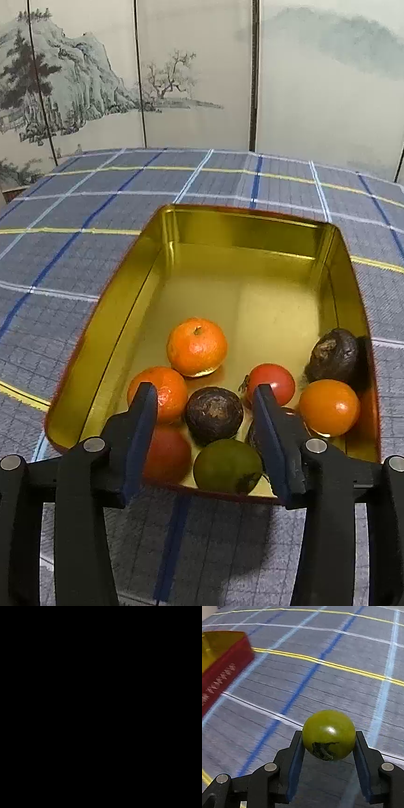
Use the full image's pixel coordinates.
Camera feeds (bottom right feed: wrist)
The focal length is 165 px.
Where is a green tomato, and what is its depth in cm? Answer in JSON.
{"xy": [328, 734], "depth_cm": 9.8}
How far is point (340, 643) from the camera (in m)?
0.285
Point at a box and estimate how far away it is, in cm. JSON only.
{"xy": [203, 683], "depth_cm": 17.6}
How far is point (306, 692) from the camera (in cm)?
20.8
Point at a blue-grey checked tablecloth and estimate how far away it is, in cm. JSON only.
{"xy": [383, 672], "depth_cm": 22.9}
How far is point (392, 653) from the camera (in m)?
0.262
